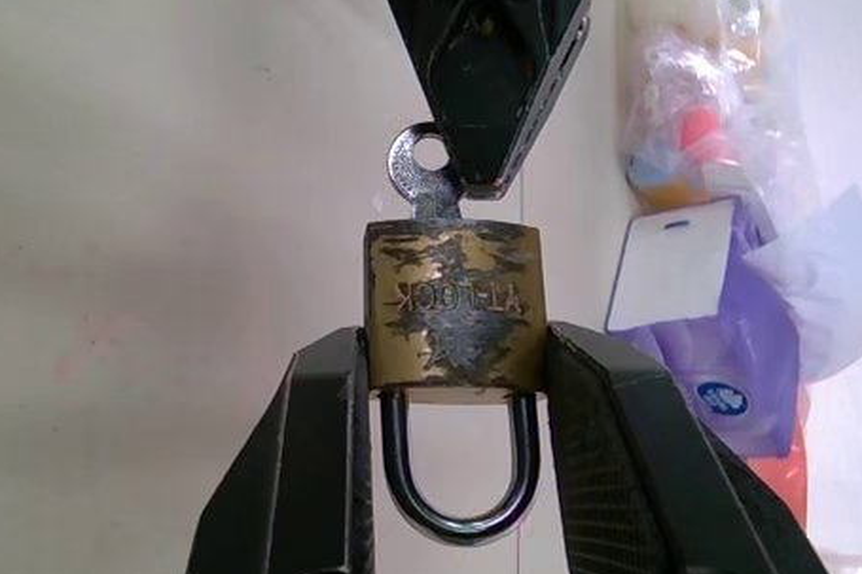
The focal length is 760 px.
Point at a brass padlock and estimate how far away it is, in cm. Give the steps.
Location: (455, 292)
Endpoints: (366, 311), (544, 311)
Size in the image = 544 - 366 = 178 px
Physical size: about 2.4 cm
Distance = focal length * physical size / size in the image = 760 * 2.4 / 178 = 10.2 cm
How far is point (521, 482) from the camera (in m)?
0.098
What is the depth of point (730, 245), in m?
0.361
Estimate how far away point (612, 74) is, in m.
0.422
